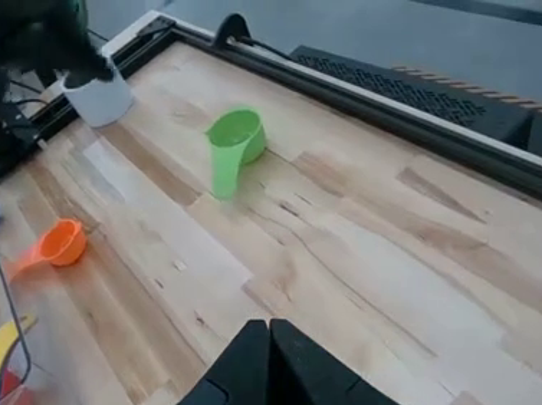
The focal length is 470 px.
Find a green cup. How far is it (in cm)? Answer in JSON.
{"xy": [237, 131], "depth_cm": 60.0}
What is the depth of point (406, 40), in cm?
222.6
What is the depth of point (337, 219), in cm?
49.9
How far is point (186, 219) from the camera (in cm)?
58.3
